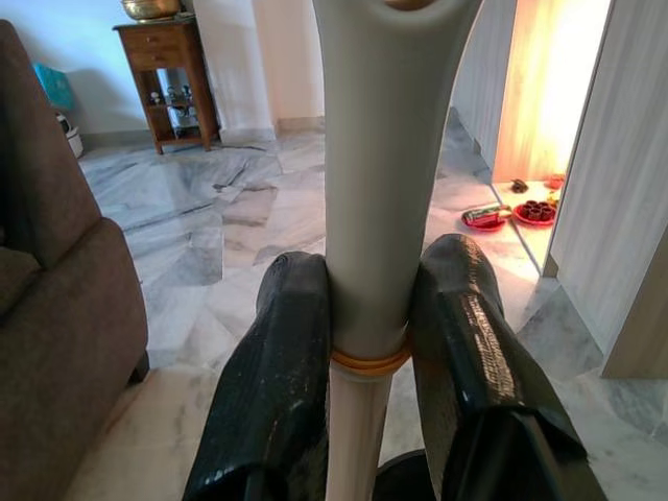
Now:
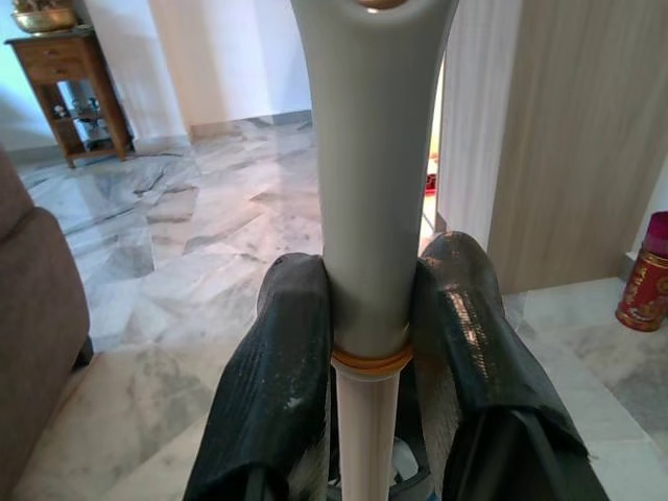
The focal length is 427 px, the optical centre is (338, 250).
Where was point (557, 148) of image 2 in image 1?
out of view
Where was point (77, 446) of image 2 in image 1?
[117, 481]
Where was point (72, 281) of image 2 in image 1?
[132, 297]
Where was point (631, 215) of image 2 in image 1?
out of view
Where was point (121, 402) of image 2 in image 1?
[167, 436]
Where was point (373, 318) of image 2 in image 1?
on the gripper
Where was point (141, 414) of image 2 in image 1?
[185, 456]
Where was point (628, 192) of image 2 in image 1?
out of view
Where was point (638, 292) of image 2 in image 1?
out of view
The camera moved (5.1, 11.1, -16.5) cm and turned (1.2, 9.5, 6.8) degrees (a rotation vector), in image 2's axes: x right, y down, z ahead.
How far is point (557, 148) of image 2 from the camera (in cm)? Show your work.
Same point in image 1: out of view, so can't triangulate
Estimated depth ≈ 96.7 cm
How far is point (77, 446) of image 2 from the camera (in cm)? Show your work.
Same point in image 1: (117, 481)
Lens distortion: small
Corrected for the turn = (117, 481) rotated by (-1.2, -9.5, -6.8) degrees = (49, 550)
Shift in y = 550 - 446 = 104 px
Pixels from centre = 550 - 250 = 300 px
Depth = (focal length · move down - pixels from centre · move ahead) / shift = (427 · 11.1 - 300 · (-16.5)) / 104 = (4739.7 - (-4950)) / 104 = 9689.7 / 104 = 93.2 cm
